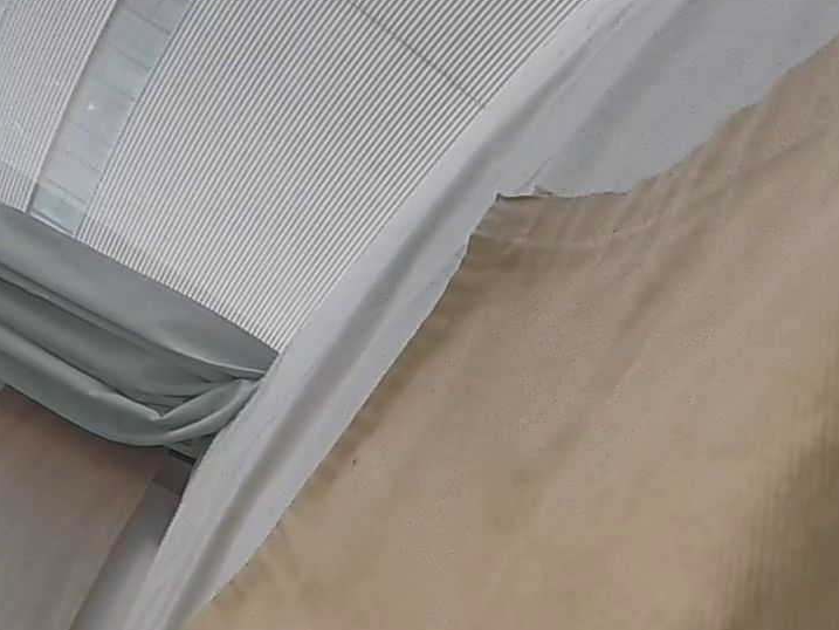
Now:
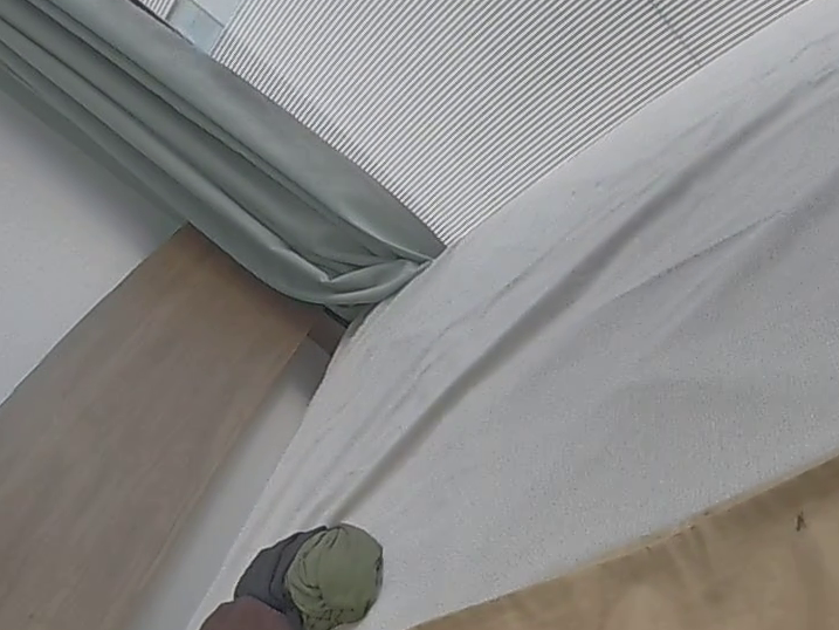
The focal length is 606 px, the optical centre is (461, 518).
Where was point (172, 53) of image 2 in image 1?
out of view
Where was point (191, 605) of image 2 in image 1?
out of view
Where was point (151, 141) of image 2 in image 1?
out of view
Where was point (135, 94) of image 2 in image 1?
out of view
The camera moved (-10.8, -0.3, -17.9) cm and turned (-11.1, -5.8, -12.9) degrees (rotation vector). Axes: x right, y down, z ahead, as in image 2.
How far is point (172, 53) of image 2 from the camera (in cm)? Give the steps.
In image 1: out of view, so can't triangulate
Depth ≈ 98.3 cm
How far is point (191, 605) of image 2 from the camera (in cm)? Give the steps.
In image 1: out of view, so can't triangulate
Depth ≈ 105.2 cm
